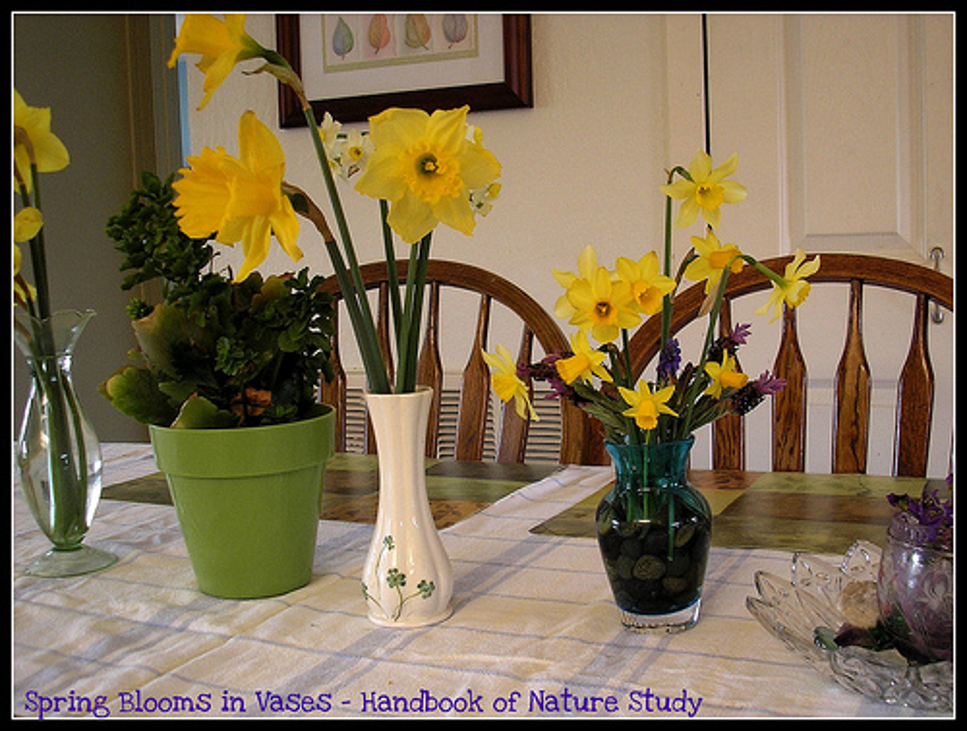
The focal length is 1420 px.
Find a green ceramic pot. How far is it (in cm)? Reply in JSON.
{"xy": [248, 501], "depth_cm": 113.5}
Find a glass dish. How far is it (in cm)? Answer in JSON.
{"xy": [824, 610], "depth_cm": 103.0}
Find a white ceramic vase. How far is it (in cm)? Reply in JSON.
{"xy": [405, 521], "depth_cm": 109.9}
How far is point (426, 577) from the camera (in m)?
1.090
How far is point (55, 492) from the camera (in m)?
1.235
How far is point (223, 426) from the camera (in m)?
1.140
